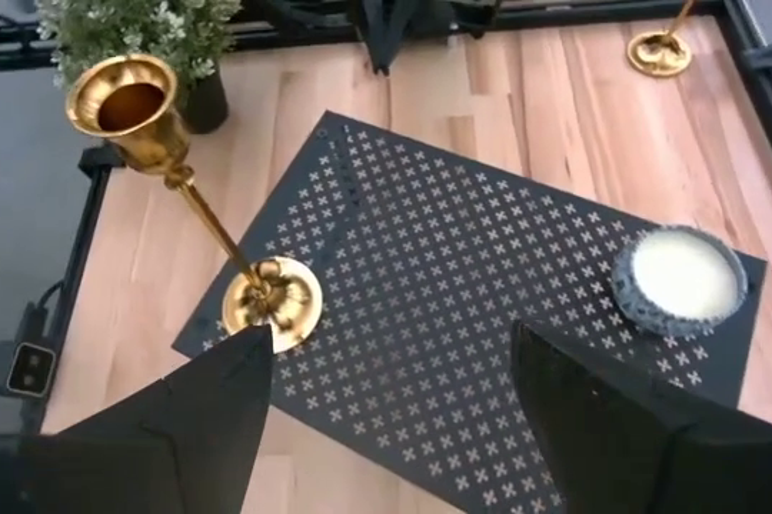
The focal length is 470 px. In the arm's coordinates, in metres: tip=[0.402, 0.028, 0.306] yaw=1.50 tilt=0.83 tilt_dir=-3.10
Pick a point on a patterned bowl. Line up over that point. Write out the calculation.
Patterned bowl: at (678, 280)
Spot straight below the gripper: (407, 428)
Gap right in the image ≈ 0.154 m
Gap up in the image ≈ 0.072 m
Image right, in the arm's axes = (cos(yaw), sin(yaw)) = (cos(1.50), sin(1.50)) = (0.071, 0.997)
Image up, in the arm's axes = (-sin(yaw), cos(yaw)) = (-0.997, 0.071)
Move = gap right × image right + gap up × image up = 0.154 × (0.071, 0.997) + 0.072 × (-0.997, 0.071) = (-0.061, 0.159) m
Goal = tip + move = (0.402, 0.028) + (-0.061, 0.159) = (0.341, 0.187) m
Distance to move = √((-0.061)² + 0.159²) = 0.170 m
Lined up already (within 0.02 m)? 0.170 ≥ 0.02, so no
